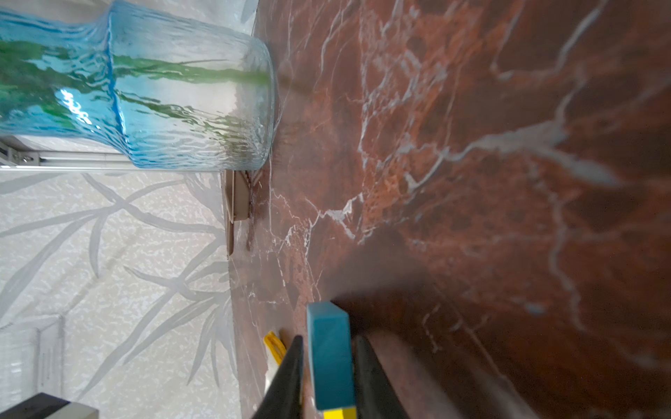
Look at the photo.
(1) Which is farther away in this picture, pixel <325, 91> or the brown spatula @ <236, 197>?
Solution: brown spatula @ <236, 197>
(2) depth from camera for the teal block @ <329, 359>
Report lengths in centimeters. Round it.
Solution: 9
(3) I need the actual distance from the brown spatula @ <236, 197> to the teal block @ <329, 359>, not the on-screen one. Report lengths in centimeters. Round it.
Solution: 26
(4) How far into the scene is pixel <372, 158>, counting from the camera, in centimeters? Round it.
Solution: 10
